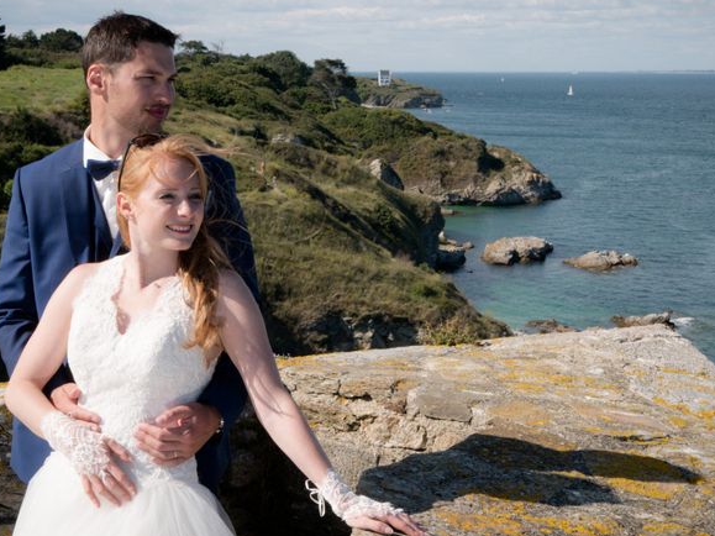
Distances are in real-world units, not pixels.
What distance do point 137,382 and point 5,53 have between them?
4882 centimetres

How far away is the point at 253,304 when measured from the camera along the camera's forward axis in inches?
90.6

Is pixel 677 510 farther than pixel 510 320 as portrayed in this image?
No

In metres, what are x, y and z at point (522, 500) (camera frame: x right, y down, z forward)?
(0.51, 0.72, 2.52)

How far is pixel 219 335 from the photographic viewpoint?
225 cm

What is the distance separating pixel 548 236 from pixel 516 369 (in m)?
47.5

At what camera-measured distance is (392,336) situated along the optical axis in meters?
25.5

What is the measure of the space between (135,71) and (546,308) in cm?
3379

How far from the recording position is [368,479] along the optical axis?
2.57m

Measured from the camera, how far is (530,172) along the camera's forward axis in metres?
64.3

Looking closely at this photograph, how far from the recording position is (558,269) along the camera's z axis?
41.8m

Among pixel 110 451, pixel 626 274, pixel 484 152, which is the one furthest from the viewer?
pixel 484 152

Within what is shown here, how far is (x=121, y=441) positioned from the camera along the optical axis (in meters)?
2.25

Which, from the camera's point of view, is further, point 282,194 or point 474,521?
point 282,194

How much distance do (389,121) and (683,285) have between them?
37.2 meters

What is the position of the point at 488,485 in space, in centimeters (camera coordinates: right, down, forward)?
(42, 70, 260)

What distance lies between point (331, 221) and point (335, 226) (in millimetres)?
335

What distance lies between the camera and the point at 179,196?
7.37 feet

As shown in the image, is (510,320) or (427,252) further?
(427,252)

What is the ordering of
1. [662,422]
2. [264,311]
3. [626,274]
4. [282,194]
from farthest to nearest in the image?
1. [626,274]
2. [282,194]
3. [264,311]
4. [662,422]

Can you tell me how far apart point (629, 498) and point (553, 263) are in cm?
4180

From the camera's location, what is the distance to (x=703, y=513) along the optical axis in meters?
2.52

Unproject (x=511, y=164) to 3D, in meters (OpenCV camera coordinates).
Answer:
(12.68, -8.48, 66.12)
